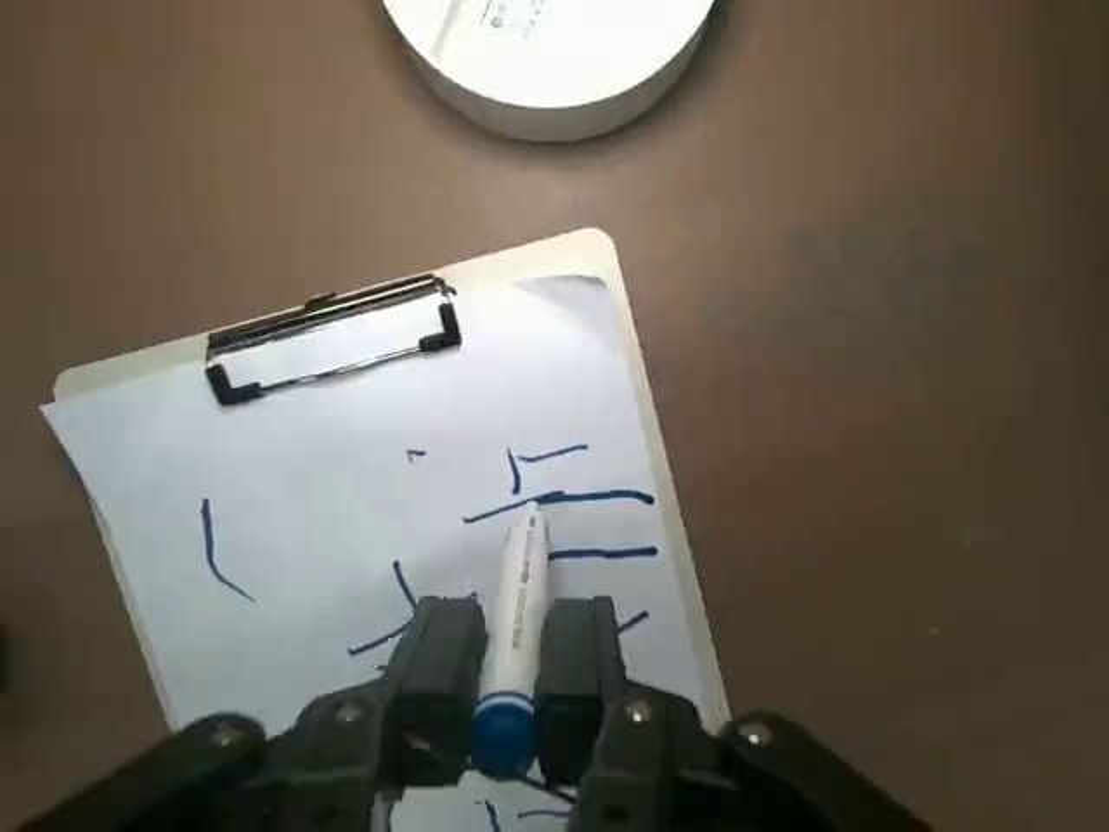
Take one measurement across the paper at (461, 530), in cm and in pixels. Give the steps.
True span ≈ 21.3 cm
Opposite edges: (132, 611), (654, 483)
Span in the image = sqrt((654 - 132)^2 + (611 - 483)^2) = 537 px
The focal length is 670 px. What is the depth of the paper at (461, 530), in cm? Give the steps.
Distance from the camera = focal length * true span / span in the image = 670 * 21.3 / 537 = 26.6 cm
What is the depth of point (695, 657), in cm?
27.0
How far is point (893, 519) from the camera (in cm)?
26.5
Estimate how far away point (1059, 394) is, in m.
0.259
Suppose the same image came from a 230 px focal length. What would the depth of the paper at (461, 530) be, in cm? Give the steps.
Distance from the camera = focal length * true span / span in the image = 230 * 21.3 / 537 = 9.1 cm
